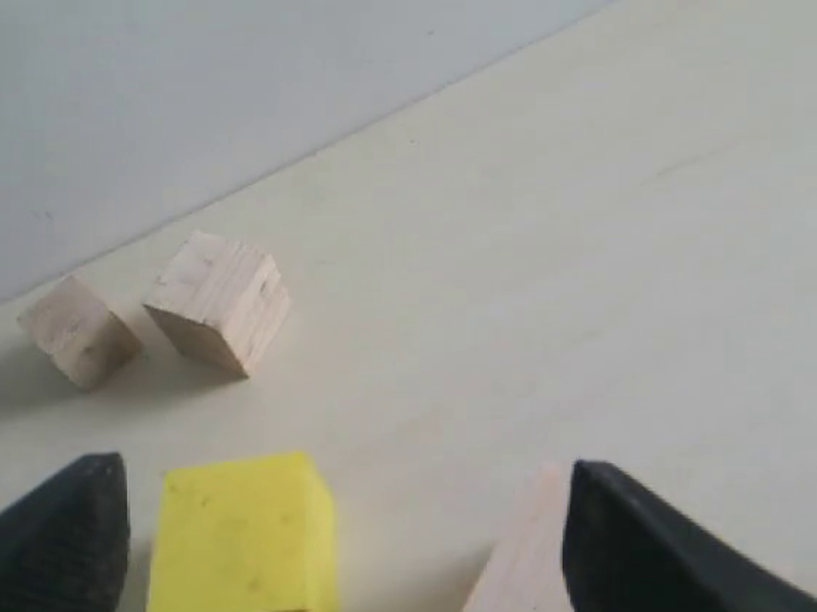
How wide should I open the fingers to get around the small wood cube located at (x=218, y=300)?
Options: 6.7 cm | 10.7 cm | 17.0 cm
6.7 cm
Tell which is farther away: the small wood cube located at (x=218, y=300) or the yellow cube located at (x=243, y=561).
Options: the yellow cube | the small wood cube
the small wood cube
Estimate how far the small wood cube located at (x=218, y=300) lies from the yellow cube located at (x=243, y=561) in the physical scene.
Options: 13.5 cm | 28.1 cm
13.5 cm
